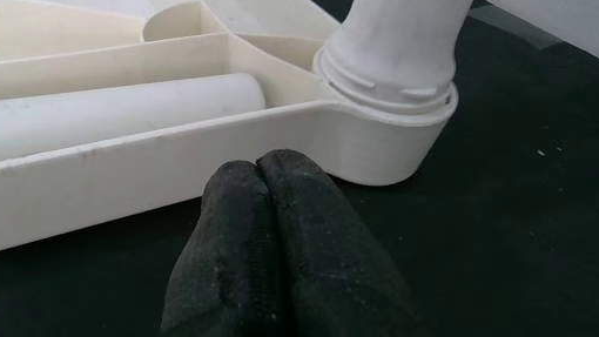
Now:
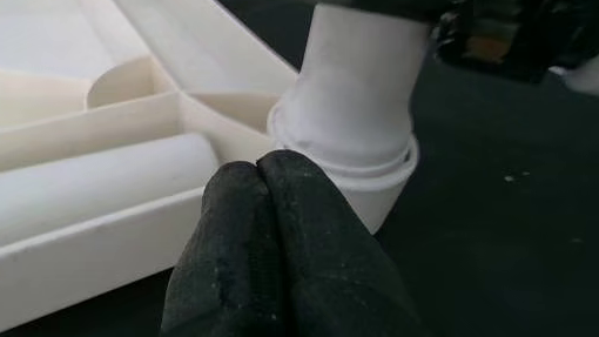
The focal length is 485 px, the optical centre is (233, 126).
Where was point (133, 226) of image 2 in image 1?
[189, 140]
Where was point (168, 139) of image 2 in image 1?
[217, 75]
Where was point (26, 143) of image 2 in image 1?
[86, 68]
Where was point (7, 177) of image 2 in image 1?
[70, 96]
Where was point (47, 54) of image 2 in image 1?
[94, 3]
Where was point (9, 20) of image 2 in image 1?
out of view
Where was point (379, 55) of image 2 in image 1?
out of view
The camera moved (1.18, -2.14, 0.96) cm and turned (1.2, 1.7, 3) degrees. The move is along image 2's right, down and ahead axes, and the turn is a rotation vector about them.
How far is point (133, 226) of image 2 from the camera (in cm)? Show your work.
Same point in image 1: (189, 140)
Lens distortion: small
Corrected for the turn = (189, 140) rotated by (-1.2, -1.7, -3) degrees = (175, 153)
Shift in y = 153 - 226 = -73 px
Pixels from centre = 153 - 126 = 27 px
Depth = (focal length * move down - pixels from centre * move ahead) / shift = (485 * (-2.14) - 27 * 0.96) / (-73) = (-1037.9 - 25.92) / (-73) = -1063.82 / (-73) = 14.6 cm
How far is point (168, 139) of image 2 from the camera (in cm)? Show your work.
Same point in image 1: (217, 75)
Lens distortion: small
Corrected for the turn = (217, 75) rotated by (-1.2, -1.7, -3) degrees = (200, 86)
Shift in y = 86 - 139 = -53 px
Pixels from centre = 86 - 126 = -40 px
Depth = (focal length * move down - pixels from centre * move ahead) / shift = (485 * (-2.14) - (-40) * 0.96) / (-53) = (-1037.9 - (-38.4)) / (-53) = -999.5 / (-53) = 18.9 cm
